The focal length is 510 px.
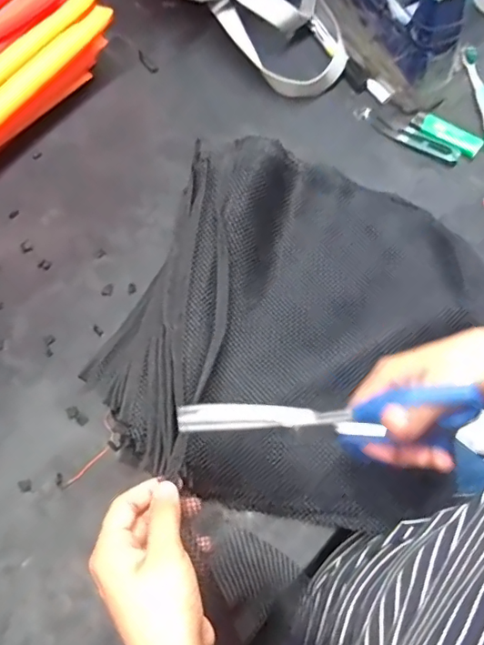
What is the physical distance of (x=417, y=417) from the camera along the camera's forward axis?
281mm

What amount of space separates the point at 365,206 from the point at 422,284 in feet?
0.313

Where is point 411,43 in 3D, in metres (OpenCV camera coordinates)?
(0.173, -0.282, 0.520)

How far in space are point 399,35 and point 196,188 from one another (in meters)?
0.281

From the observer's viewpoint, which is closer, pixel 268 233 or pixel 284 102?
pixel 268 233

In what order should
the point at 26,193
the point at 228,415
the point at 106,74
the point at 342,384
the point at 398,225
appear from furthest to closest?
the point at 106,74, the point at 26,193, the point at 398,225, the point at 342,384, the point at 228,415

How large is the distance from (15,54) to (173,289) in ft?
1.050

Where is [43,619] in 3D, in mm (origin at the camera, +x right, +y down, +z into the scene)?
(-150, 226, 392)

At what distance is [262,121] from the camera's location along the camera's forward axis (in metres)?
0.586

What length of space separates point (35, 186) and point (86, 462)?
11.67 inches

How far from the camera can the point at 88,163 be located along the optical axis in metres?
0.568

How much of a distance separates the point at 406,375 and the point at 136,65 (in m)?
0.506

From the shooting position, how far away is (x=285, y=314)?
0.442m

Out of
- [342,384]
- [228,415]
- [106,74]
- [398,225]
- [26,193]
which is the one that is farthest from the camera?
[106,74]

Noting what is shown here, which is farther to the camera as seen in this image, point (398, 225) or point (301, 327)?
point (398, 225)

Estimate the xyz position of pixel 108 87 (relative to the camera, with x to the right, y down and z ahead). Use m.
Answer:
(-0.149, -0.266, 0.610)

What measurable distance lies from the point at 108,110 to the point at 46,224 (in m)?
0.160

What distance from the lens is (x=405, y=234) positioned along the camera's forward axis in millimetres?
486

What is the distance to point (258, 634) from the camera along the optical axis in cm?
38.0

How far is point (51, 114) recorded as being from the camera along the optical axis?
611 millimetres

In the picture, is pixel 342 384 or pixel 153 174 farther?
pixel 153 174

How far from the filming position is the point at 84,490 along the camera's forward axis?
1.410 ft

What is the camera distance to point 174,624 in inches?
11.12
